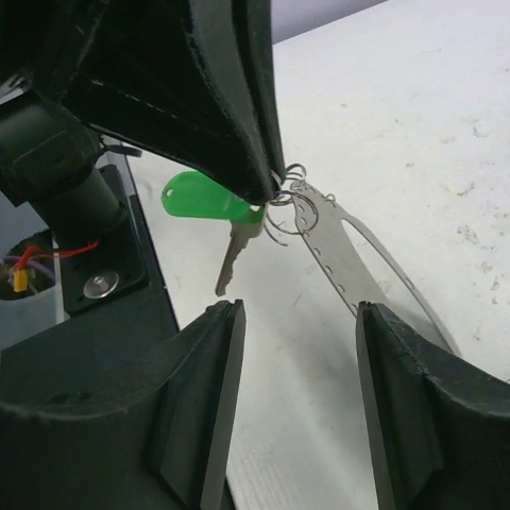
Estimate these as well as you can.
Tell me if the tool tip is pointed at the green key at x=196, y=198 with no more than 3.3 cm of miss. Yes or no?
Answer:
No.
How distant is the black base plate at x=90, y=352 from the gripper fingertips? (Unit: centimeters) Use a full sentence.
Answer:
The distance separating the black base plate at x=90, y=352 from the fingertips is 25.3 cm.
In the approach direction, what's the distance between the fingertips and the green key at x=196, y=198? (Unit: centimeters) Use a full sentence.
Answer:
In the pointing direction, the distance still to close between the jaws and the green key at x=196, y=198 is 6.3 cm.
